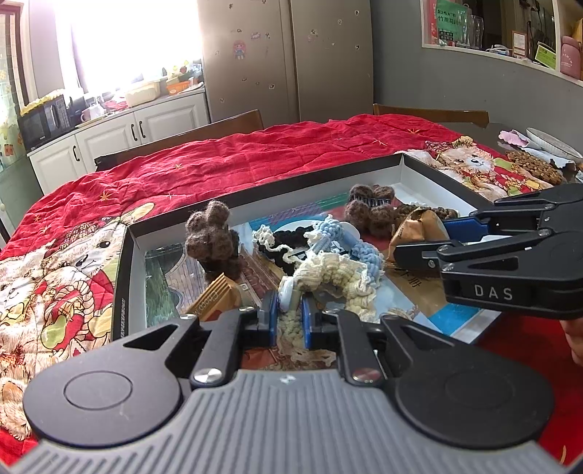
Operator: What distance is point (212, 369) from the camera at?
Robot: 0.061 meters
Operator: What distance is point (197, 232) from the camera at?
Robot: 0.181 meters
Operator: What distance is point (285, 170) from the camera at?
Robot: 0.366 meters
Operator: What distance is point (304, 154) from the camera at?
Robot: 0.410 meters
